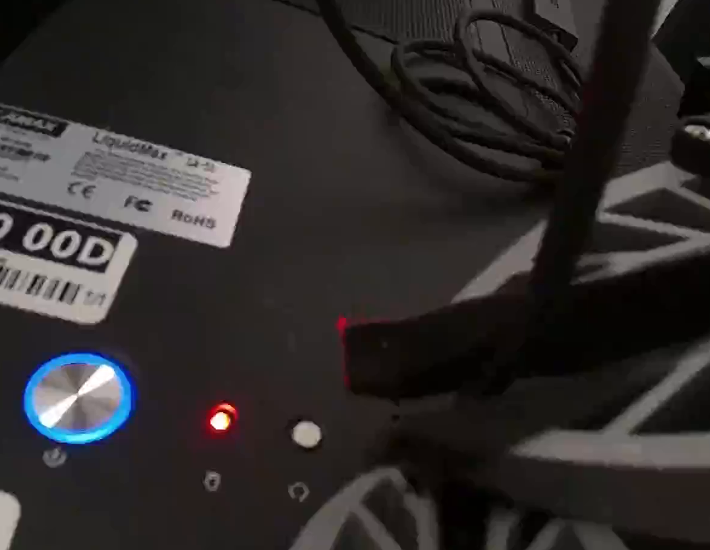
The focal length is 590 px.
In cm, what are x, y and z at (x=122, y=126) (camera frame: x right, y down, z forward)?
(-6.0, -3.8, 15.6)

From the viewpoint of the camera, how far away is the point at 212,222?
0.142 metres

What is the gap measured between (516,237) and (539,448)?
0.394ft

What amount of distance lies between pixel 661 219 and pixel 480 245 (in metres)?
0.075

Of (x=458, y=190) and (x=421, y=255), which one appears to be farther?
(x=458, y=190)

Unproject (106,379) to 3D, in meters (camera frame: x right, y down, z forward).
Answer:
(-0.045, 0.018, 0.108)

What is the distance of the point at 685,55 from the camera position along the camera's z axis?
1.452 meters

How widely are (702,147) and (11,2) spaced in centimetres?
47.1

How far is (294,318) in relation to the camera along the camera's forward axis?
13.0 centimetres

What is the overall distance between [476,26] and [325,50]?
117mm

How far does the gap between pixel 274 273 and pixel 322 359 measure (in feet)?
0.081

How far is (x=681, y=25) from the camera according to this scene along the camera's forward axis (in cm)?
144.0

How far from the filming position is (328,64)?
21.6 cm

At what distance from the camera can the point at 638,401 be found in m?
0.070

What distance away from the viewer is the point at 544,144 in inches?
7.84

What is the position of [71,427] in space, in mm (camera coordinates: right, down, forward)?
(-48, 25, 100)

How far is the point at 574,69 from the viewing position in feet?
0.871

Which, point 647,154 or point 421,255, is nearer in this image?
point 421,255

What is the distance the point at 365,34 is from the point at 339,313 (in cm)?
15.8

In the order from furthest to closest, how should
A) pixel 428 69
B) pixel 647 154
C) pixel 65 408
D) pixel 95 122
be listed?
pixel 647 154 → pixel 428 69 → pixel 95 122 → pixel 65 408

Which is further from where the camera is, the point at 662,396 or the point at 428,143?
the point at 428,143

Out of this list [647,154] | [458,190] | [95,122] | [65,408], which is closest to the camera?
[65,408]

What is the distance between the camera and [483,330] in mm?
76
